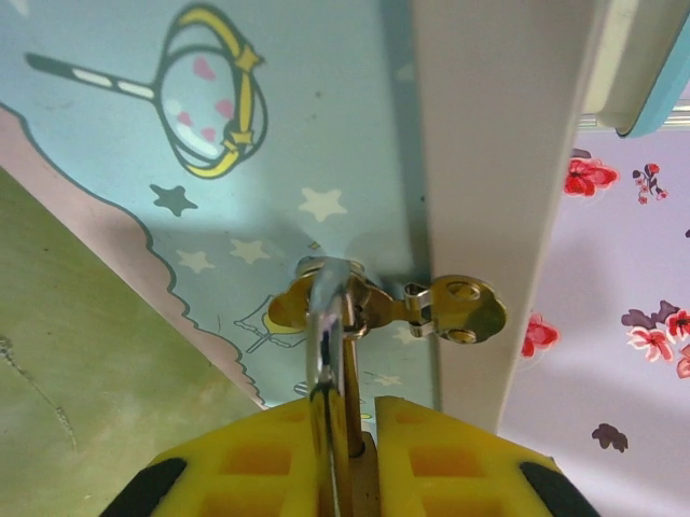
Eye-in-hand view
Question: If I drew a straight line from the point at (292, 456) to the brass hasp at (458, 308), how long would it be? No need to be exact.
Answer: 0.04 metres

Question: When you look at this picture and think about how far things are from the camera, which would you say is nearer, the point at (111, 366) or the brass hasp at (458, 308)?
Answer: the brass hasp at (458, 308)

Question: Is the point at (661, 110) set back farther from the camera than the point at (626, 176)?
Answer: no

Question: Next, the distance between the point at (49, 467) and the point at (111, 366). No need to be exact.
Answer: 0.02 metres

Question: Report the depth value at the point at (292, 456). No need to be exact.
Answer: 0.07 metres

